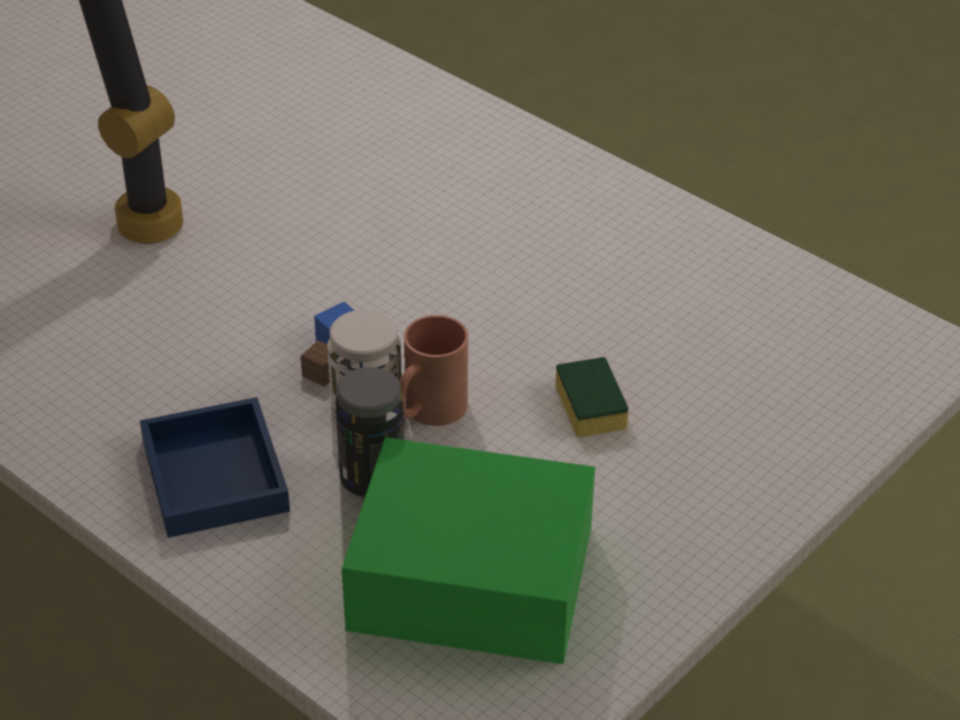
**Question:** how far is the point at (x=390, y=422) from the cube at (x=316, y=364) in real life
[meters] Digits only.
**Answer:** 0.21

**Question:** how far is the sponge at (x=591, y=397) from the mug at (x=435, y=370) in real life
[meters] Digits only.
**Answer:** 0.17

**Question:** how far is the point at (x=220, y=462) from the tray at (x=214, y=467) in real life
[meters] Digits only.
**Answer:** 0.01

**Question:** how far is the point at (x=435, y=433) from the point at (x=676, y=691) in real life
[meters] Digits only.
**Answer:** 0.71

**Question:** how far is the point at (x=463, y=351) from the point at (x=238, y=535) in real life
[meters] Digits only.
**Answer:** 0.30

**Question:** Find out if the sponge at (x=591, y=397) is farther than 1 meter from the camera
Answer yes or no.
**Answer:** Yes.

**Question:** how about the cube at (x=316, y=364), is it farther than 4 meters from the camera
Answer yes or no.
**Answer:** No.

